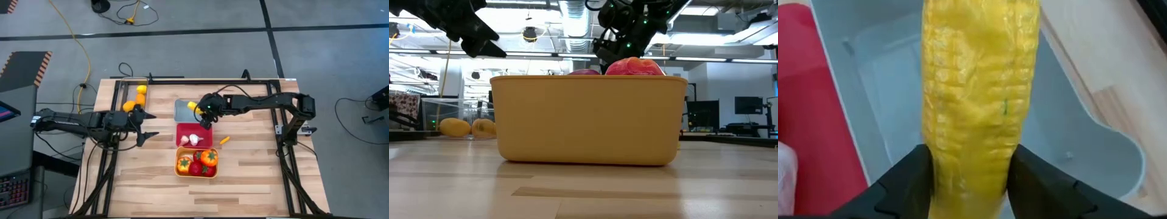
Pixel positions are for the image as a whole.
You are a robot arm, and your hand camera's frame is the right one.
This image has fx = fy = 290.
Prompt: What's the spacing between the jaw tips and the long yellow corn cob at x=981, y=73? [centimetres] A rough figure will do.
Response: Close to 4 cm.

